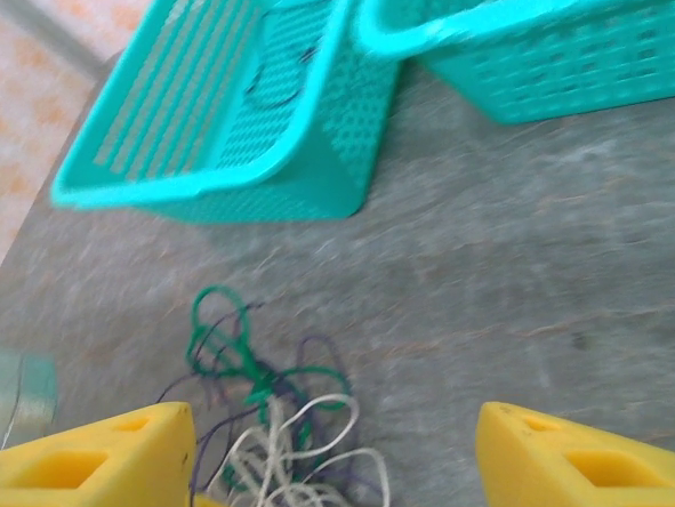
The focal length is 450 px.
How far does the spot at (593,475) lie from the point of view of this shot (millimeters)? Answer: Measured from the camera, the spot at (593,475) is 72 mm away.
Checking: how far is the spot at (438,208) from my camera right now (millimeters)? Answer: The spot at (438,208) is at a depth of 271 mm.
Depth to the spot at (225,126), please. I need it in millimeters. Answer: The spot at (225,126) lies at roughly 443 mm from the camera.
distance camera the spot at (370,45)
I need it in millimeters. Answer: From where the picture was taken, the spot at (370,45) is about 201 mm away.
Find the depth of the spot at (617,459). I need it in millimeters. Answer: The spot at (617,459) appears at a camera distance of 70 mm.
How far back is the spot at (280,242) relative to the spot at (562,162), as seen by the camera (millimeters)? Answer: The offset in depth of the spot at (280,242) relative to the spot at (562,162) is 93 mm.
